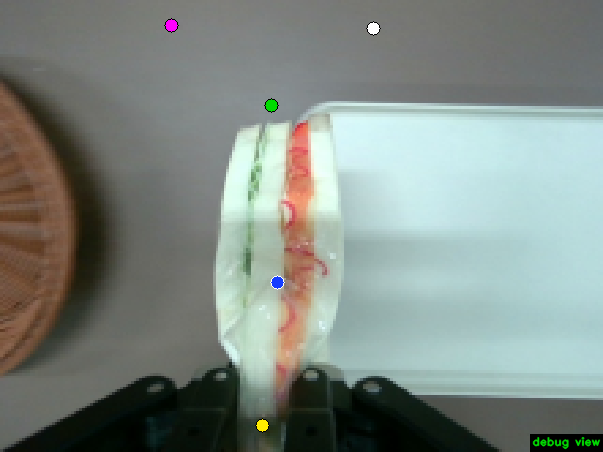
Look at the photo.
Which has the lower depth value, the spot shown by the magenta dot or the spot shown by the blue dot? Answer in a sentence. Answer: Of the spot shown by the blue dot and the spot shown by the magenta dot, the one nearer the lens is the spot shown by the blue dot.
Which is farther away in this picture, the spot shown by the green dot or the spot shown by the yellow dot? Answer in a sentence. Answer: Depth comparison of the spot shown by the green dot and the spot shown by the yellow dot: the farther is the spot shown by the green dot.
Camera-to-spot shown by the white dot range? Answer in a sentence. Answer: In this image, the depth of the spot shown by the white dot is roughly 30.3 centimetres.
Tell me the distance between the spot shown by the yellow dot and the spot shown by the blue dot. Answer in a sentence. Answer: distance from the spot shown by the yellow dot to the spot shown by the blue dot is roughly 4.6 centimetres
